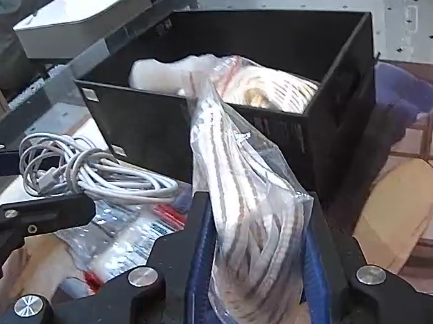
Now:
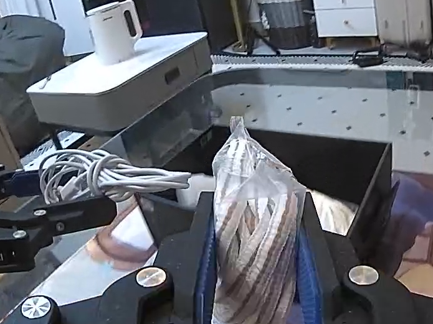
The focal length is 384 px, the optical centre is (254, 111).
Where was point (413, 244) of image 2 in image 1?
[403, 136]
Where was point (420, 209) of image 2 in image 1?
[411, 98]
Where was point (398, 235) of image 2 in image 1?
[385, 127]
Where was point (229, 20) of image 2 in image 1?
out of view
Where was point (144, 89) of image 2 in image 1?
[130, 14]
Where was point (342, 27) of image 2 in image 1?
out of view
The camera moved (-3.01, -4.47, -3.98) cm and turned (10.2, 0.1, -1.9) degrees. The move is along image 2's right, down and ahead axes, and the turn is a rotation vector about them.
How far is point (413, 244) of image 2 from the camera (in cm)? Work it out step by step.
Match in image 1: (403, 136)
Lens distortion: too large to triangulate
Depth ≈ 27.9 cm
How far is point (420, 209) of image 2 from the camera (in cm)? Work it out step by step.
Match in image 1: (411, 98)
Lens distortion: too large to triangulate
Depth ≈ 31.3 cm
